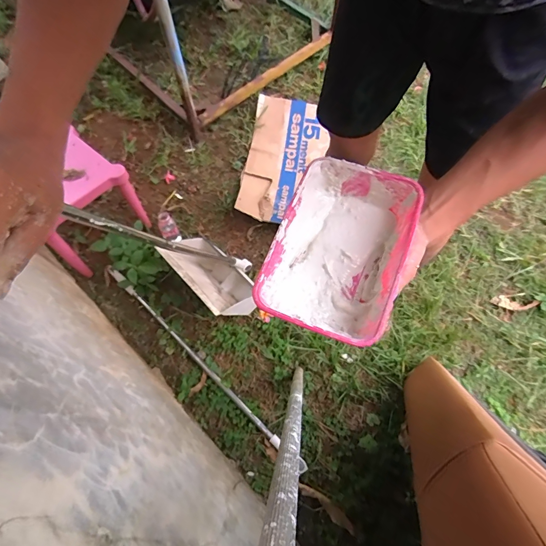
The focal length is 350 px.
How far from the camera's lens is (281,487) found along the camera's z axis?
27.7 cm

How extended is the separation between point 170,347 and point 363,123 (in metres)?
0.74

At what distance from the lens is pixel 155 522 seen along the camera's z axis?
0.34 meters

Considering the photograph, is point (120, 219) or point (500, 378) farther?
point (120, 219)

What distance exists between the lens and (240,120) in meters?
1.31

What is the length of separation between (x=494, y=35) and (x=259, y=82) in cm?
104.3

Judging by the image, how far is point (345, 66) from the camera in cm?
57.4

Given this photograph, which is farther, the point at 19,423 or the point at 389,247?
the point at 389,247

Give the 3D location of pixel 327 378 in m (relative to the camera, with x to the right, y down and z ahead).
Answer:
(0.148, 0.284, 0.939)

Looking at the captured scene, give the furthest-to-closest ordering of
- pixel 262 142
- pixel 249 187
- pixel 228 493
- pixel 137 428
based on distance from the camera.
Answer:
pixel 262 142 → pixel 249 187 → pixel 228 493 → pixel 137 428

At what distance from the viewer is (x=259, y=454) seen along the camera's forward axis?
2.792 ft

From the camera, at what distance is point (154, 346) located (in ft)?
3.23

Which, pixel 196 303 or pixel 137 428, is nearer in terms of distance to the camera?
pixel 137 428

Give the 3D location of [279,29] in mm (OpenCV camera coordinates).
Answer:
(28, -1020, 1457)

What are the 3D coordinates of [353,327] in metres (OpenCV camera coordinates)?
(0.078, 0.053, 0.339)

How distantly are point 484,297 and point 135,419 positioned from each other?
976 mm

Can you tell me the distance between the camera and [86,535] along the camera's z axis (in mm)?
248

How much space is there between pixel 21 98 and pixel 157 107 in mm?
1184

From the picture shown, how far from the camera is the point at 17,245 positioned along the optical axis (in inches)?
9.87

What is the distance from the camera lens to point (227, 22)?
1.53 m

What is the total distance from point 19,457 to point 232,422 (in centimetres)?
68.2

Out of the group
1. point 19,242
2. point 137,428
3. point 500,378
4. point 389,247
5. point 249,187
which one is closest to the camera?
point 19,242

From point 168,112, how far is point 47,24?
114.8cm
